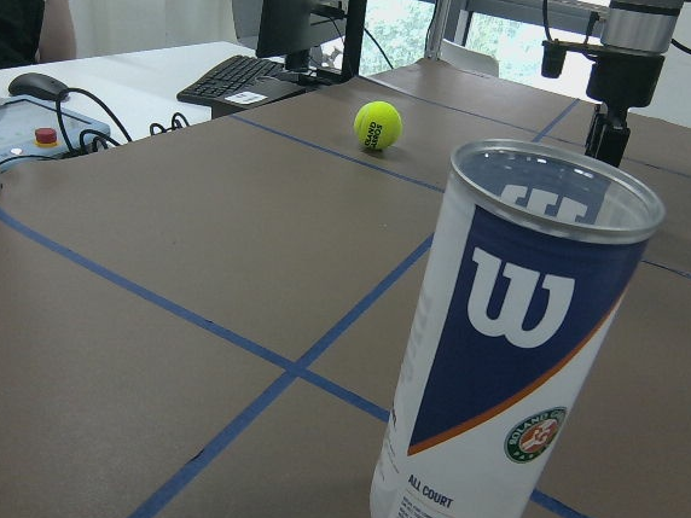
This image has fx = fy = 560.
Looking at this photo, what's the depth of pixel <23, 81>, in cm? Answer: Depth: 108 centimetres.
is pixel <627, 163> behind pixel <181, 13> depth-wise
Return a boolean. Answer: False
how far is it pixel <23, 81> to pixel <181, 13>
Use cm. Answer: They're about 139 centimetres apart.
Along the viewing direction, how far away is pixel <208, 240>, in cm? Answer: I'd say 54 centimetres.
